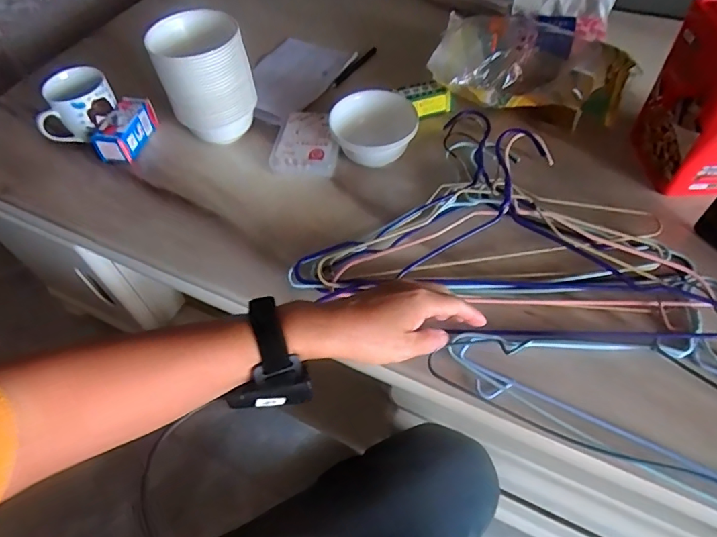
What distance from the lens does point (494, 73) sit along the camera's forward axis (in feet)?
2.012

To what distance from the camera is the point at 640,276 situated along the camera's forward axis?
1.763 ft

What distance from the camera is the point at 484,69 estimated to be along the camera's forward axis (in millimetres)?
613

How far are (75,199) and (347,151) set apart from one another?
38.9cm

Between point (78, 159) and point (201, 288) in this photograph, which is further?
point (78, 159)

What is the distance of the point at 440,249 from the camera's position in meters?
0.525

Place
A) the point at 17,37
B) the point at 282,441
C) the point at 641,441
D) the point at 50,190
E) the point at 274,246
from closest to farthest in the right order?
the point at 641,441, the point at 274,246, the point at 50,190, the point at 282,441, the point at 17,37

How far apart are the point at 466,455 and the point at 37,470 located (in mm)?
353

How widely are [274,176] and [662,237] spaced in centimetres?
48.1

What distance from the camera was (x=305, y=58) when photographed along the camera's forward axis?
32.22 inches

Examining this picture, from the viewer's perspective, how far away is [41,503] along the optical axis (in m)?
0.856

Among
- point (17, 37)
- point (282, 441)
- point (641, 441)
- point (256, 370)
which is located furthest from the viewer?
point (17, 37)

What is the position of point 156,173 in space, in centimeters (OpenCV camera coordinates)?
(-28.8, -13.5, 69.4)

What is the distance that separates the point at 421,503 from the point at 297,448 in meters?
0.532

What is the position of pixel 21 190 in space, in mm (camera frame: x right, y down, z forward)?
(-486, -113, 705)

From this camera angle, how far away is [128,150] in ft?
2.213

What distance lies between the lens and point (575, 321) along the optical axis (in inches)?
20.40

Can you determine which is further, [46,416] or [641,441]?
[641,441]

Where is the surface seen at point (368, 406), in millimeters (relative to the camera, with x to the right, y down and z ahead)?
(20, 280, 991)

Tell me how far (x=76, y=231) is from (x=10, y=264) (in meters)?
0.734

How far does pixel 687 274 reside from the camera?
1.738 feet

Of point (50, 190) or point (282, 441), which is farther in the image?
point (282, 441)

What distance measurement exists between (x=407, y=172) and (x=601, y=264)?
0.867 feet
